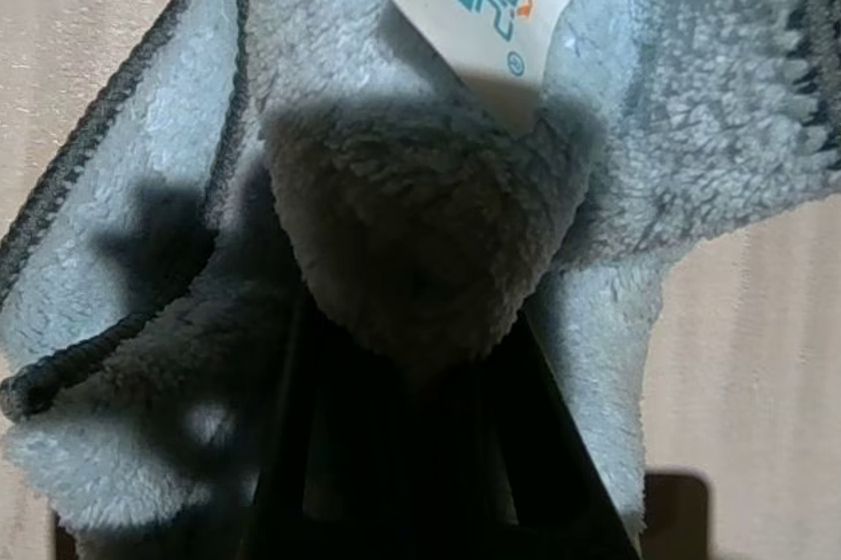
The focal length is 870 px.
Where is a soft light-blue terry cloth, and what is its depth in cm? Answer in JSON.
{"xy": [701, 116], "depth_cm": 11.2}
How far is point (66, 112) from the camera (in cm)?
15.0
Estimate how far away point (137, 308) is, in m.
0.120
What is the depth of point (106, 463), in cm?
11.2
